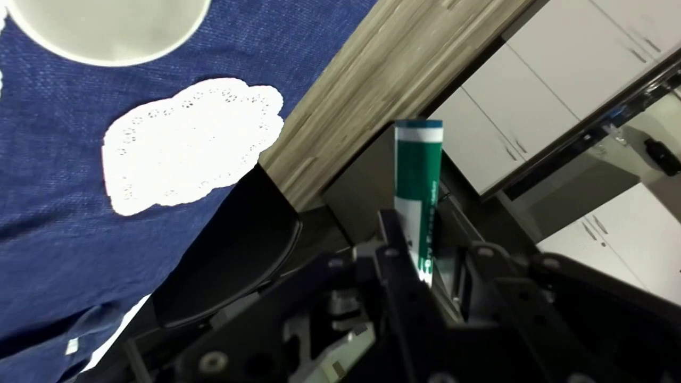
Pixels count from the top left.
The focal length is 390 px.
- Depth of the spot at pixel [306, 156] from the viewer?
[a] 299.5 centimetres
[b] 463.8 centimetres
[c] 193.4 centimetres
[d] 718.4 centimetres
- a
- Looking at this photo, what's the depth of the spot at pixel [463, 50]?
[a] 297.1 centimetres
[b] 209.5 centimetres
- a
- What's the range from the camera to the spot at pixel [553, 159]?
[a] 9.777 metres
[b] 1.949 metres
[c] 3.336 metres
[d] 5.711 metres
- c
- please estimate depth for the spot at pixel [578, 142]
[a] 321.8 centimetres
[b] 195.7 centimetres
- a
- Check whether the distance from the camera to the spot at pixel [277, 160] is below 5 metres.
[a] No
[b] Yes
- b
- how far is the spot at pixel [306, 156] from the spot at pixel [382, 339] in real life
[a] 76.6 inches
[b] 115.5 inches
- b
